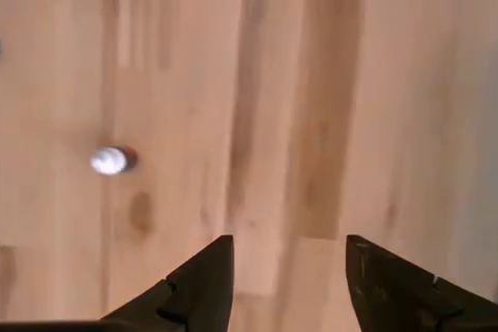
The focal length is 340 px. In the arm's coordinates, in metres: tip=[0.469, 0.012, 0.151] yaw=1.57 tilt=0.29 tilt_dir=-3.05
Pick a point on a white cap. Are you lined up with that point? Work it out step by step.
White cap: at (109, 159)
Going straight down, the gripper lands at: (279, 199)
Error right in the image ≈ -0.112 m
Error up in the image ≈ 0.031 m
Image right, in the arm's axes = (cos(yaw), sin(yaw)) = (cos(1.57), sin(1.57)) = (0.001, 1.000)
Image up, in the arm's axes = (-sin(yaw), cos(yaw)) = (-1.000, 0.001)
Move = error right × image right + error up × image up = -0.112 × (0.001, 1.000) + 0.031 × (-1.000, 0.001) = (-0.031, -0.112) m
Goal = tip + move = (0.469, 0.012) + (-0.031, -0.112) = (0.438, -0.100) m
Distance to move = √((-0.031)² + (-0.112)²) = 0.116 m
Lined up (within 0.02 m)? 0.116 ≥ 0.02, so no
